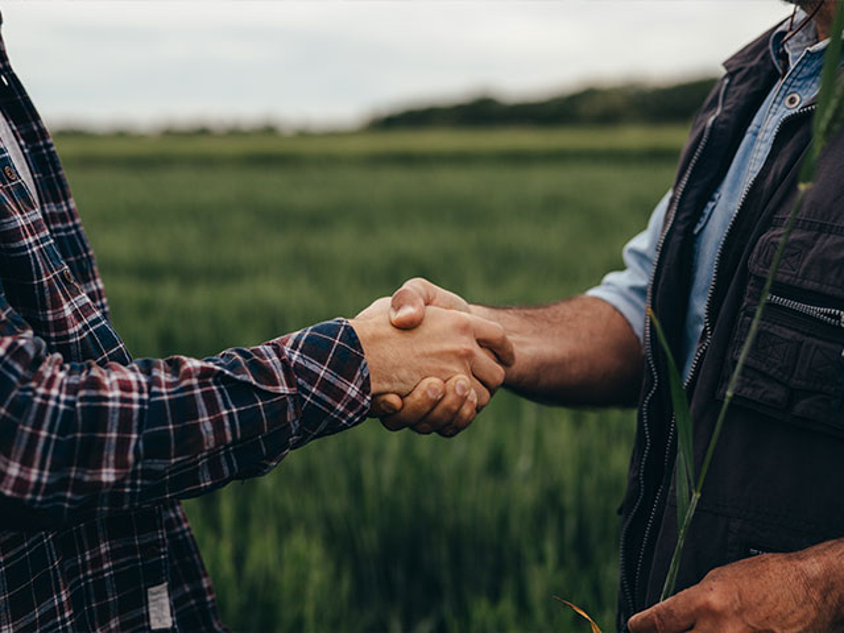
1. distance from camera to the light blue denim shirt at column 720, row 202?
The camera is separated from the light blue denim shirt at column 720, row 202 by 1.22 meters.
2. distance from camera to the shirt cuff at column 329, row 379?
The camera is separated from the shirt cuff at column 329, row 379 by 1.12 meters.
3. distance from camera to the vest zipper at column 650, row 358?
The camera is separated from the vest zipper at column 650, row 358 by 1.25 meters.
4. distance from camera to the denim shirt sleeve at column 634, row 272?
The camera is separated from the denim shirt sleeve at column 634, row 272 by 1.41 meters.
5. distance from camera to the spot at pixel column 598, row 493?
The camera is separated from the spot at pixel column 598, row 493 by 1.85 meters.
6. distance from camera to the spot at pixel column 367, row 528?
The camera is separated from the spot at pixel column 367, row 528 by 1.74 meters.
